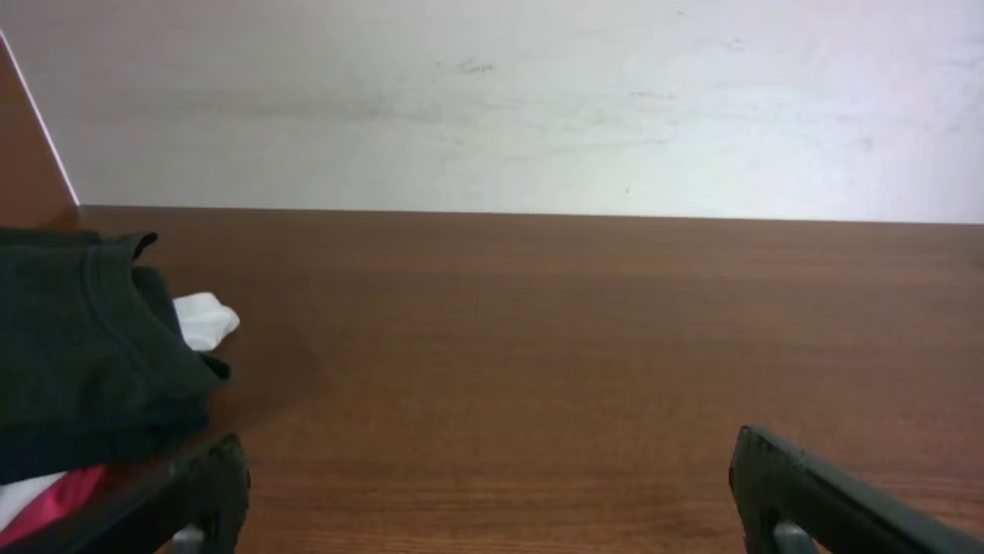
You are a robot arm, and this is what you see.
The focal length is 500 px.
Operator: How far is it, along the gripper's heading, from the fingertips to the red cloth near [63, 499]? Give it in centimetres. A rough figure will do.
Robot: 11 cm
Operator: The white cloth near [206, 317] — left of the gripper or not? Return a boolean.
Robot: true
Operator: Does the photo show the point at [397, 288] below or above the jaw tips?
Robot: above
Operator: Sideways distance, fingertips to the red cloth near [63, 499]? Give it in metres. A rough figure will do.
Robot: 0.22 m left
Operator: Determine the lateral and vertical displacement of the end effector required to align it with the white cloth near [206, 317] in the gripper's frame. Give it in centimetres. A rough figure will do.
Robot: 22 cm left, then 12 cm down
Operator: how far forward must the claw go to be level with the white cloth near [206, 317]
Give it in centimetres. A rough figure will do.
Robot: 25 cm
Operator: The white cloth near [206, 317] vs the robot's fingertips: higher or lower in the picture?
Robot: higher
